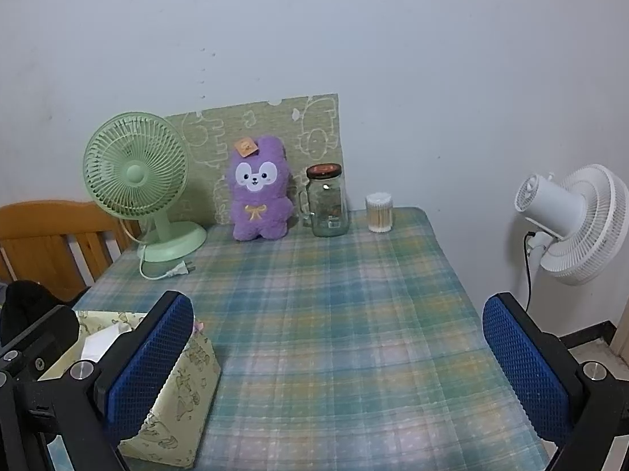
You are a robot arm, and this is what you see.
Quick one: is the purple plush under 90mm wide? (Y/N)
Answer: N.
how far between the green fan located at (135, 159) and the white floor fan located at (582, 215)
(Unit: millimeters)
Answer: Roughly 912mm.
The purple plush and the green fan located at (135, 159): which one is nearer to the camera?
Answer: The green fan.
